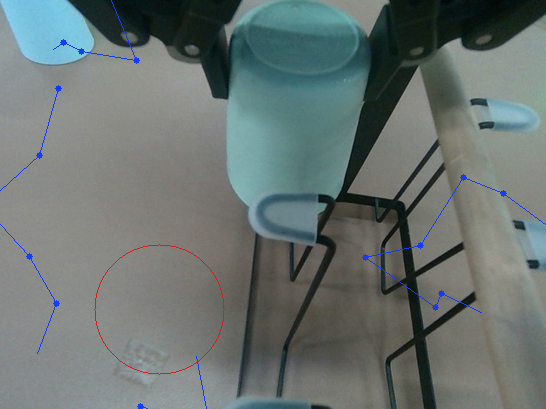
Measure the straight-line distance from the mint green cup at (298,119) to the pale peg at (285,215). 1.6 inches.
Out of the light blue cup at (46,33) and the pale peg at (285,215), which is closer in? The pale peg.
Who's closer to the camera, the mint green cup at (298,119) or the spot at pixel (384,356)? The mint green cup at (298,119).
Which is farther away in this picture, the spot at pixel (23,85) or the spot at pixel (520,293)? The spot at pixel (23,85).
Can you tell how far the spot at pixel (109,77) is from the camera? 14.1 inches.
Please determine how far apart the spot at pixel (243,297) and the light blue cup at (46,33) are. 13.3 inches.
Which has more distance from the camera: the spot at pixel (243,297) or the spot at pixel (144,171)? The spot at pixel (144,171).
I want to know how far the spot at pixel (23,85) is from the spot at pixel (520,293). 17.1 inches.
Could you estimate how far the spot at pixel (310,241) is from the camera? 4.5 inches.
